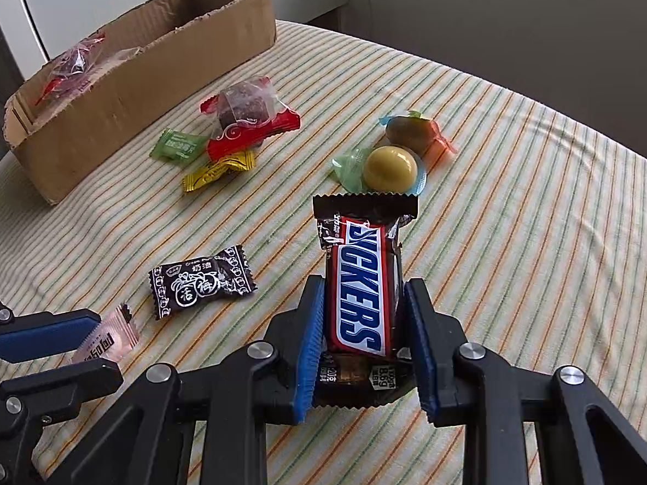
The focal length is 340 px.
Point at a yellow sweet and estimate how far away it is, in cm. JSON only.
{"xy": [391, 168], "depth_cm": 17.1}
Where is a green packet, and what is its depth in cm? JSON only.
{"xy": [175, 146], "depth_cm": 20.2}
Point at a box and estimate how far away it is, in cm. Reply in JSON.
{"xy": [193, 32], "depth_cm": 20.7}
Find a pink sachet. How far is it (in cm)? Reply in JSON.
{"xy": [114, 336], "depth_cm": 9.8}
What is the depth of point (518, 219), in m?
0.17
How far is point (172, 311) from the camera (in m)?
0.13
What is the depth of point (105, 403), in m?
0.10
